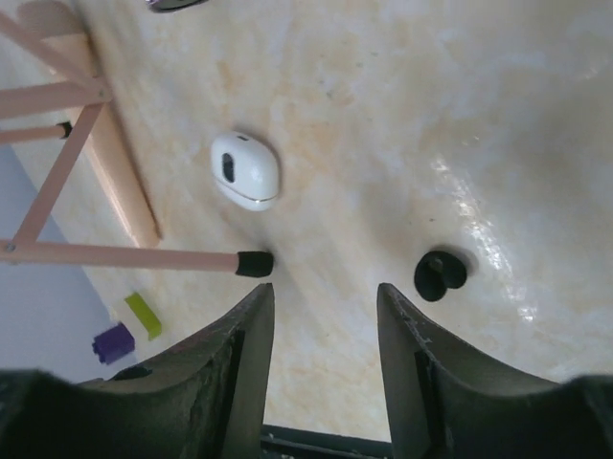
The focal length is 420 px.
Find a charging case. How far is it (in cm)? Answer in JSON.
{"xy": [242, 158], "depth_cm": 24.5}
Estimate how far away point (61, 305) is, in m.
0.785
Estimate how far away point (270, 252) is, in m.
0.307
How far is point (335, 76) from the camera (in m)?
0.202
